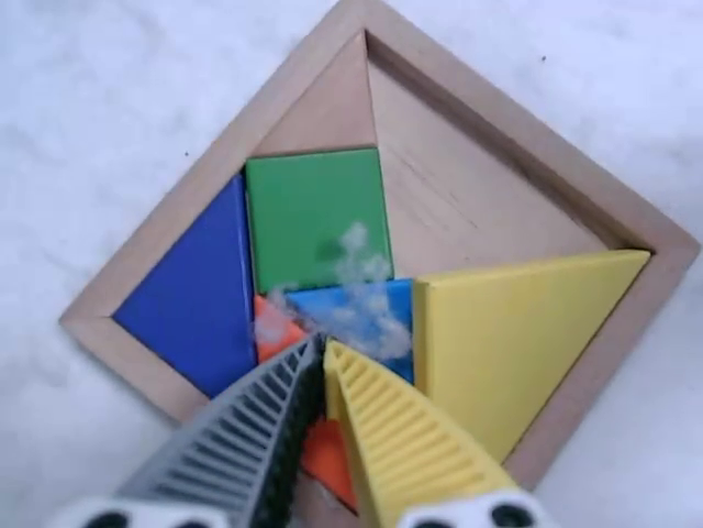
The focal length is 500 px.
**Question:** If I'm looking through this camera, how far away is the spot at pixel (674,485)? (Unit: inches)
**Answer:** 5.0 inches

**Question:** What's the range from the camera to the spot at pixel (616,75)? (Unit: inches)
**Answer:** 5.3 inches

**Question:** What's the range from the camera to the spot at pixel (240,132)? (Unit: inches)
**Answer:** 5.0 inches

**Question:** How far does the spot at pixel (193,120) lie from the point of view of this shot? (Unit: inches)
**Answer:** 5.1 inches

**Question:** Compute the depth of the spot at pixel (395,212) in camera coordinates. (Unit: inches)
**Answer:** 5.2 inches

